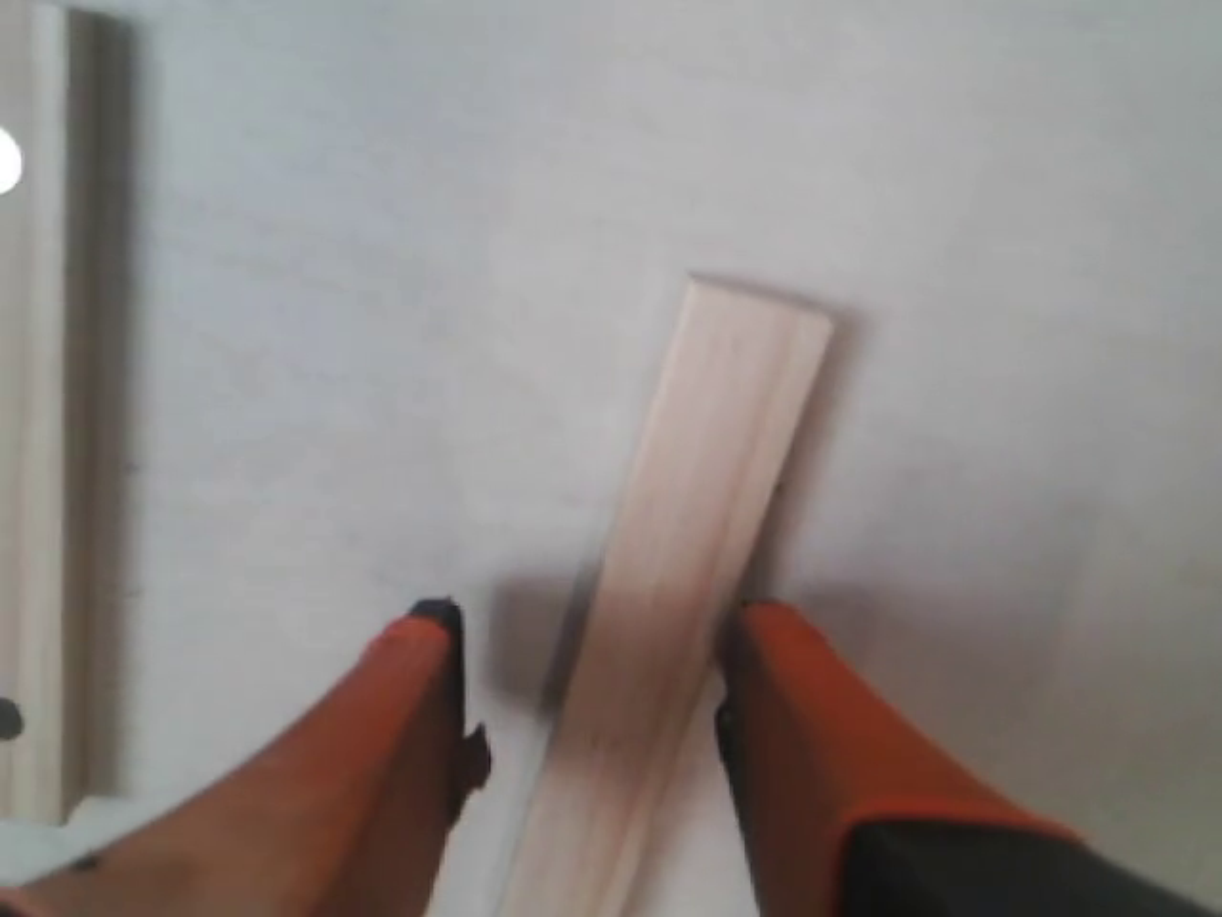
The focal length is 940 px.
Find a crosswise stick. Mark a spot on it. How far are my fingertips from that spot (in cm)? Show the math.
Where the fingertips would meet: at (604, 670), depth ≈ 12.0 cm
Crosswise stick: at (745, 358), depth ≈ 11.8 cm
Ahead = object depth − fingertip depth = 11.8 − 12.0 = -0.2 cm
Right of the fingertips ≈ 1.8 cm
Down from the fingertips ≈ -4.0 cm
Total distance = √(ahead² + right² + down²) = √((-0.2)² + 1.8² + (-4.0)²) = 4.4 cm
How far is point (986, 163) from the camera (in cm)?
11.4
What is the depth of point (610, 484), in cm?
12.7
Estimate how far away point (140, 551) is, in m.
0.13
